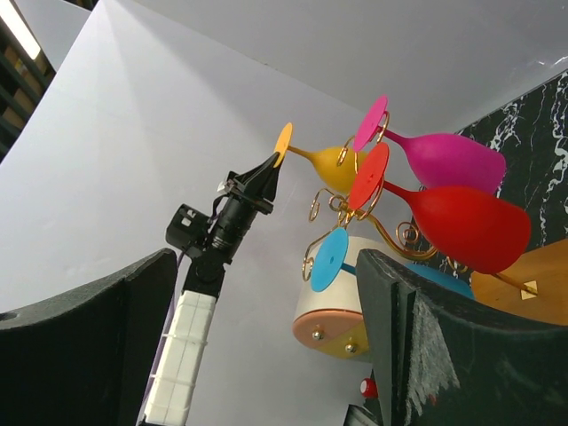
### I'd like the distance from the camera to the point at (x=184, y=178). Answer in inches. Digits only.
32.5

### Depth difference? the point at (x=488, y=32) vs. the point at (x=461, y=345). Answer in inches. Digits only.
22.6

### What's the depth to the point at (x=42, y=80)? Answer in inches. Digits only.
100.9

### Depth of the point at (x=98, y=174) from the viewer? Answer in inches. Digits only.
30.6

